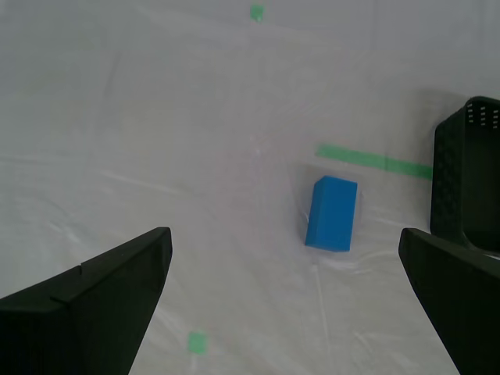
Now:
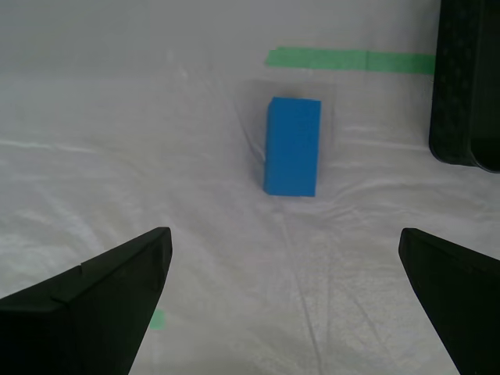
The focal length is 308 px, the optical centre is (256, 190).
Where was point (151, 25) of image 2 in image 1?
[240, 117]
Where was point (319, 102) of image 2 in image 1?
[356, 183]
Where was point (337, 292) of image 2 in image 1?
[357, 343]
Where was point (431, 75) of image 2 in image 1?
[430, 180]
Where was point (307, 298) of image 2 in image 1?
[331, 344]
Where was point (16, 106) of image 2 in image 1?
[133, 155]
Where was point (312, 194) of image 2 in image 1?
[348, 249]
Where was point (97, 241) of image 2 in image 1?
hidden
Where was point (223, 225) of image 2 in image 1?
[270, 268]
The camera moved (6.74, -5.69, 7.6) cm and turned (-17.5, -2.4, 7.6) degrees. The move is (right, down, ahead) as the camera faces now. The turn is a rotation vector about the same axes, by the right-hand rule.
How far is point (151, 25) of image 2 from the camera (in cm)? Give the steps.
In image 1: (240, 117)
Lens distortion: small
With the camera's turn undone = (240, 117) rotated by (17.5, 2.4, -7.6) degrees = (234, 9)
Disparity in x = 234 - 151 = 83 px
Pixels from centre = 234 - 256 = -22 px
Depth = (focal length * move right - pixels from centre * move ahead) / disparity = (308 * 6.74 - (-22) * 7.6) / 83 = (2075.92 - (-167.2)) / 83 = 2243.12 / 83 = 27.0 cm
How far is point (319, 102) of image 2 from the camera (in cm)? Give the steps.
In image 1: (356, 183)
Lens distortion: small
With the camera's turn undone = (356, 183) rotated by (17.5, 2.4, -7.6) degrees = (369, 69)
Disparity in x = 369 - 319 = 50 px
Pixels from centre = 369 - 256 = 113 px
Depth = (focal length * move right - pixels from centre * move ahead) / disparity = (308 * 6.74 - 113 * 7.6) / 50 = (2075.92 - 858.8) / 50 = 1217.12 / 50 = 24.3 cm
